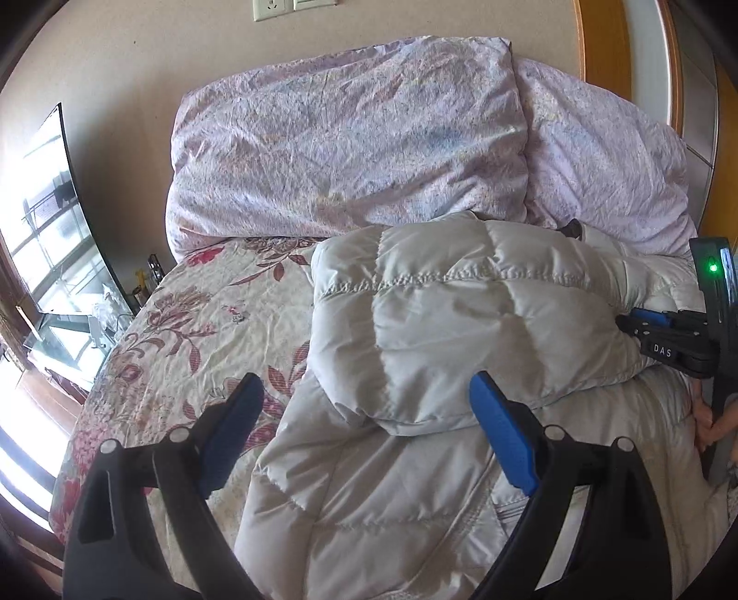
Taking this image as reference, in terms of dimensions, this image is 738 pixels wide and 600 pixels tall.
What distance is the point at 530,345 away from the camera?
0.514ft

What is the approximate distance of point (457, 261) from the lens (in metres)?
0.215

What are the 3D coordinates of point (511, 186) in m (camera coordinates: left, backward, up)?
(-0.212, -0.356, 0.170)

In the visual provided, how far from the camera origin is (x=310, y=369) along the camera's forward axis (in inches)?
7.16

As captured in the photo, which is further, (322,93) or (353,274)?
(322,93)

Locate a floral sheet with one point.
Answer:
[197, 322]

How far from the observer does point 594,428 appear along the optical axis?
4.78 inches

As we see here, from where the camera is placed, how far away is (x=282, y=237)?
1.395 feet

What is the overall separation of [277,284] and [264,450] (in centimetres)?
22.6

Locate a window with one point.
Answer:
(40, 239)

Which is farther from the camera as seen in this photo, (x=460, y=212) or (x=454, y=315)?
(x=460, y=212)

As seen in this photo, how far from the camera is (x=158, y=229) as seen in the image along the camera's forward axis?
0.639 metres

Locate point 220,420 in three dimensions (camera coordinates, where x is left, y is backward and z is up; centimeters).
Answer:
(4.7, -7.7, -3.8)

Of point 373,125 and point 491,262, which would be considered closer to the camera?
point 491,262

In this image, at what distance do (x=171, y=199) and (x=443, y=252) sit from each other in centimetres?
48.3

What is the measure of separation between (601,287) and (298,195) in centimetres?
38.5

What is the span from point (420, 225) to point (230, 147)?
0.354 metres

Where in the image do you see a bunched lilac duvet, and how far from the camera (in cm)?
(350, 147), 36.9 cm

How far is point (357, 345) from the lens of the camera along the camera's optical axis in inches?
7.09

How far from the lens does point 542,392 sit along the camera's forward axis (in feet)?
0.466
